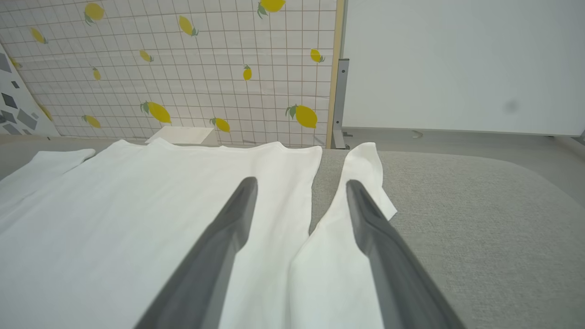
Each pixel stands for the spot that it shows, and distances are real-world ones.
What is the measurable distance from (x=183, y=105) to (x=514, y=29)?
4.107 feet

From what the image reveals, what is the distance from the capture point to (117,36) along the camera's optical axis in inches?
28.84

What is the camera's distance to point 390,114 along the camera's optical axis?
39.45 inches

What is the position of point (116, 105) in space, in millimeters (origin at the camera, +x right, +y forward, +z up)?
(-714, 890, 241)

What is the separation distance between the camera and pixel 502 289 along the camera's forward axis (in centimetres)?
18.1

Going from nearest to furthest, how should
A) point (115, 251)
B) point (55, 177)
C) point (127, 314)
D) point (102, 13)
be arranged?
point (127, 314) < point (115, 251) < point (55, 177) < point (102, 13)

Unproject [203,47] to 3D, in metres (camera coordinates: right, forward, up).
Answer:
(-0.295, 0.735, 0.387)

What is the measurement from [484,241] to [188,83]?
900 millimetres

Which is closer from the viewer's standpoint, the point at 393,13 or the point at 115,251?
the point at 115,251

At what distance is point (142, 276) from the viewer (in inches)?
7.48

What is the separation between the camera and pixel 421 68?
87.7 cm

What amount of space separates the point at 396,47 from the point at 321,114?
0.388 m

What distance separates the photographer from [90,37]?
73.9 cm

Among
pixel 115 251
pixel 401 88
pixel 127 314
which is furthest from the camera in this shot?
pixel 401 88

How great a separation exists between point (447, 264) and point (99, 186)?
406 millimetres

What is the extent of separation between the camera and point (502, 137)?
3.424ft

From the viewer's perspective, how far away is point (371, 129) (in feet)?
3.561

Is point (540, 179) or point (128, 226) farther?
point (540, 179)

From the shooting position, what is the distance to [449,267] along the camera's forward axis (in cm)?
19.7

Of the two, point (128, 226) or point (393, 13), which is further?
point (393, 13)

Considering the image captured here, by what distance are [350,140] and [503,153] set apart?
0.652 metres

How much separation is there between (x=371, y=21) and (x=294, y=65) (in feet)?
1.126

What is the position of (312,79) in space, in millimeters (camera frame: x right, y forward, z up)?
(68, 763, 288)
